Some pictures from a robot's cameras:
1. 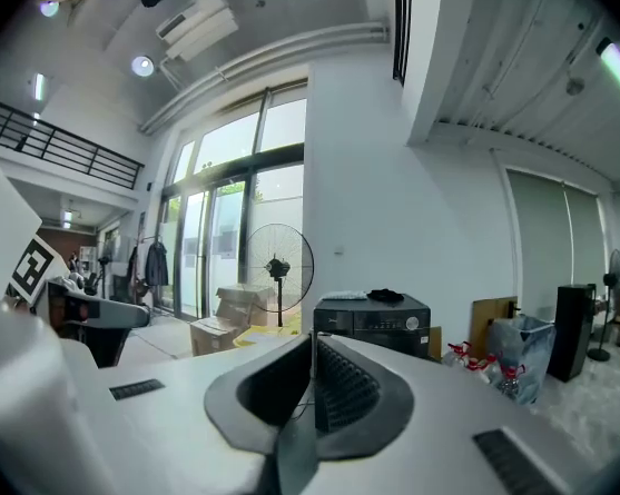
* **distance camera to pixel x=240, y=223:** 2.3 m
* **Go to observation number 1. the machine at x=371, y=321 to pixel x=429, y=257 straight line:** 1.0 m
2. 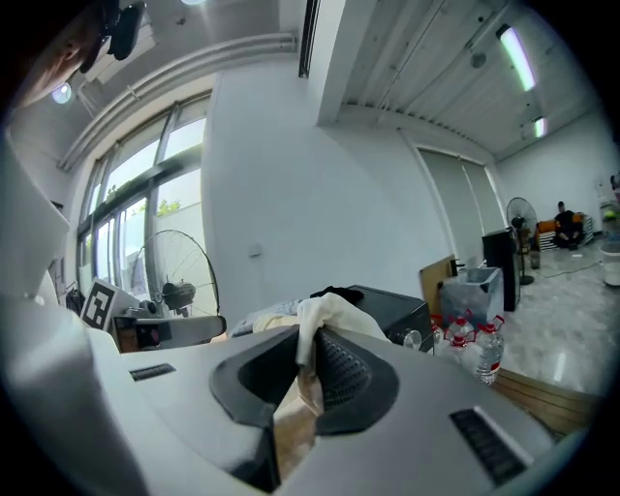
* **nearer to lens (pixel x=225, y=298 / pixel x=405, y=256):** Pixel x=225, y=298
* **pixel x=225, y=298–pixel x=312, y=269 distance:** 0.6 m
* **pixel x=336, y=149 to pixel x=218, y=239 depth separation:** 0.2 m
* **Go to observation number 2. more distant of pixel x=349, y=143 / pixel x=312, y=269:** Pixel x=349, y=143
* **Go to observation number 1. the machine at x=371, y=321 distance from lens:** 0.7 m
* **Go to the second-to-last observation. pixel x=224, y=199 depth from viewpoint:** 2.4 m
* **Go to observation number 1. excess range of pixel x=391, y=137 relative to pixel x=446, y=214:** 0.2 m
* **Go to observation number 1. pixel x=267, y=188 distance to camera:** 2.2 m
